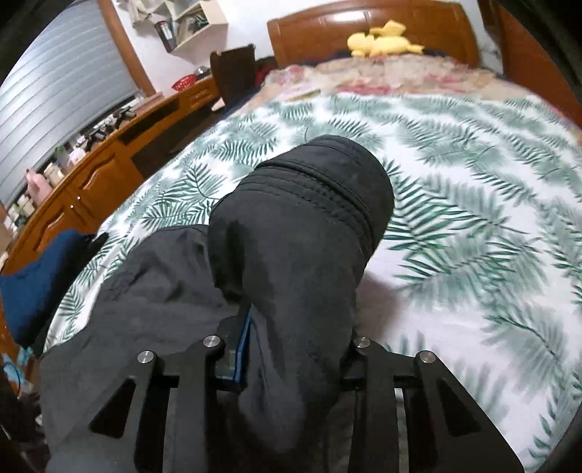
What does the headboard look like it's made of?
It looks like it's made of wood.
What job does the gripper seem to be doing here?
Handling a dark garment or cloth on a bed
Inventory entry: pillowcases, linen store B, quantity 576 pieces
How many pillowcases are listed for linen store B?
The entry lists 576 pieces.
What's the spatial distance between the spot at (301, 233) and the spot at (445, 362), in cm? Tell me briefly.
Straight line: 13.5 centimeters.
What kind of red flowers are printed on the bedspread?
The bedspread isn't printed with red flowers; it has green fern-like or palm-like leaves on a white background.
